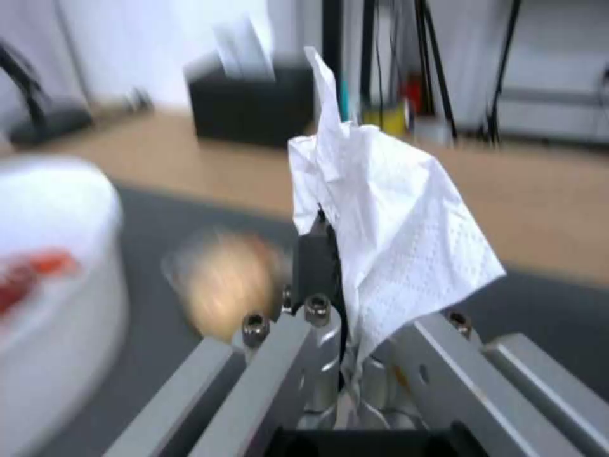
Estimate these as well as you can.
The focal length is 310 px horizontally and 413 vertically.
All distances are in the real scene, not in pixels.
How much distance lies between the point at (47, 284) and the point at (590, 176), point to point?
About 727 millimetres
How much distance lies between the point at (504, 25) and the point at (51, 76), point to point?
About 2683 millimetres
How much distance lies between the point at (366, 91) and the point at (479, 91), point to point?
About 1715 millimetres
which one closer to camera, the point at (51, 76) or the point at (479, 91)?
The point at (51, 76)
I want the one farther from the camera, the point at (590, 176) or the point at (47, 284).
The point at (590, 176)
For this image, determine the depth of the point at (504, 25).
About 2245 millimetres
